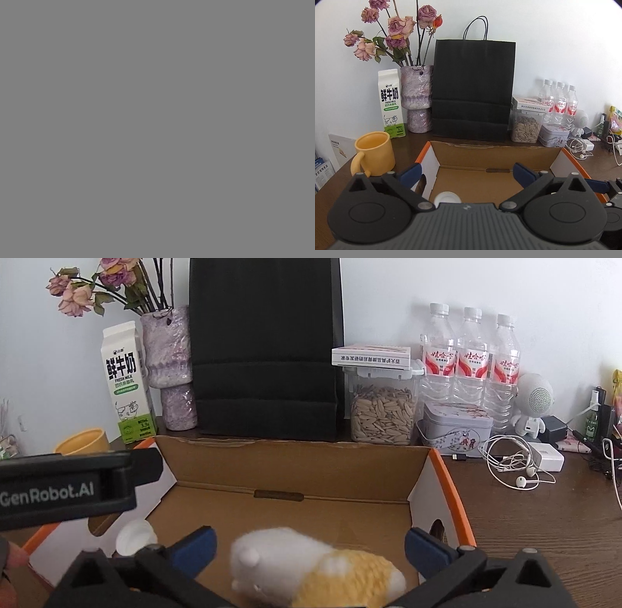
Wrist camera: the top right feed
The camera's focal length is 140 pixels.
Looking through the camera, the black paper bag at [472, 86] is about 42.4 cm away.
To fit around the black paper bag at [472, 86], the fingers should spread 24.8 cm.
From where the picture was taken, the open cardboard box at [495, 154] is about 30.9 cm away.
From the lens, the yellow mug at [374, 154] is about 25.4 cm away.
